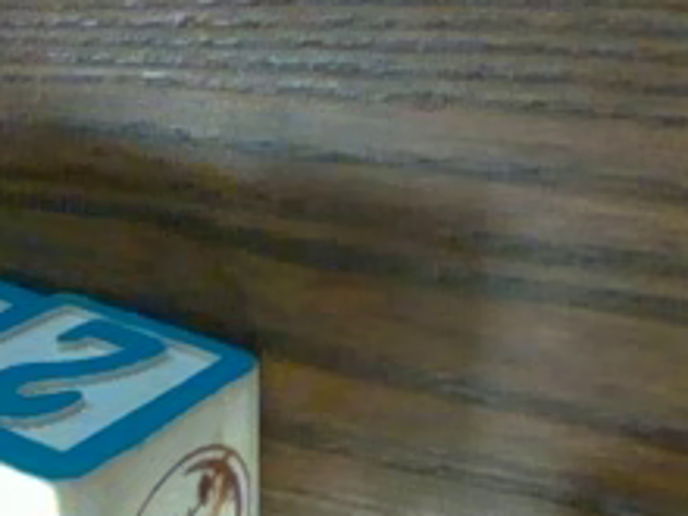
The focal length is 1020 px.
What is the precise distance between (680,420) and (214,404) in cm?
4.6

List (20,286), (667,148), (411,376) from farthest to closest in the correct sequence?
(20,286), (411,376), (667,148)

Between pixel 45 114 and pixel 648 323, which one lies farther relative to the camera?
pixel 45 114

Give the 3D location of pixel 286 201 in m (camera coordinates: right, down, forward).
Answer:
(-0.006, -0.006, 0.104)

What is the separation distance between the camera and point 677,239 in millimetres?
83

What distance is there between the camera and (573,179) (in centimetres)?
8.7

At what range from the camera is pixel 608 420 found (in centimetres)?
9.1

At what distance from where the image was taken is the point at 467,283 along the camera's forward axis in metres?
0.095

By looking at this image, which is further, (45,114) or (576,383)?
(45,114)

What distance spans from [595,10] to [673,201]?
0.056 ft

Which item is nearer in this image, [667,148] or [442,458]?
[667,148]

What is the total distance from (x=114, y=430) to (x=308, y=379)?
0.071 feet

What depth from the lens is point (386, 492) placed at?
0.353 ft

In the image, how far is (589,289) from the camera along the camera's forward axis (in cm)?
8.9

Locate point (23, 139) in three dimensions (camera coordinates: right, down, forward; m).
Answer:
(-0.037, -0.014, 0.122)

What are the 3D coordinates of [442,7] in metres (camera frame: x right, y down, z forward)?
(0.009, -0.022, 0.089)

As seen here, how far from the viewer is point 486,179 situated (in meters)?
0.091

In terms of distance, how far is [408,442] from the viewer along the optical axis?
0.104 metres

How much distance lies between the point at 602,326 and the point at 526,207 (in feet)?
0.041

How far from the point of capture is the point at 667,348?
0.086m

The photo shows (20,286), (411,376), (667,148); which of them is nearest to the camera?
(667,148)

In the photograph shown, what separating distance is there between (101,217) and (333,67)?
0.037 metres
